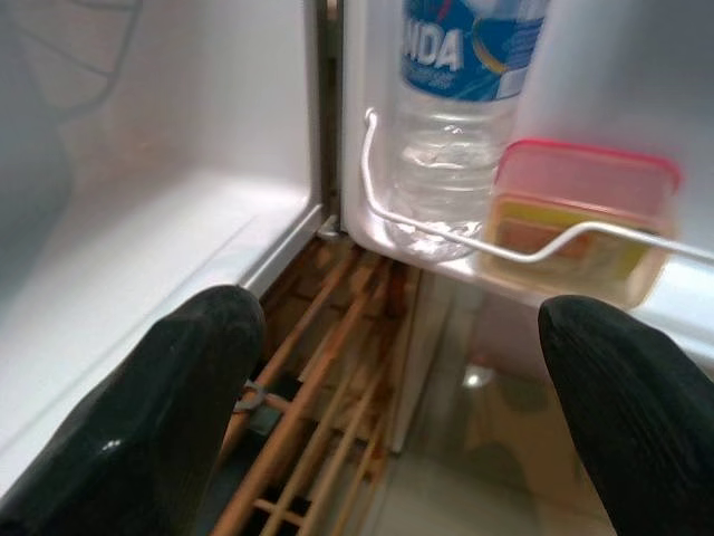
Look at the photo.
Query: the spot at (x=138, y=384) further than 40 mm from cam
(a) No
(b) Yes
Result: b
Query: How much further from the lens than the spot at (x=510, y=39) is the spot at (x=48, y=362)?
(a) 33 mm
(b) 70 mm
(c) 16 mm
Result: b
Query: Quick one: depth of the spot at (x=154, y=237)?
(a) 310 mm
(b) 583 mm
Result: a
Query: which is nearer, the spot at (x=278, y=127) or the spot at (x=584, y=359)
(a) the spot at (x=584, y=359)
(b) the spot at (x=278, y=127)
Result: a
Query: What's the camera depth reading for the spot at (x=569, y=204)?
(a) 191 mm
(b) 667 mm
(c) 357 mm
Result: a
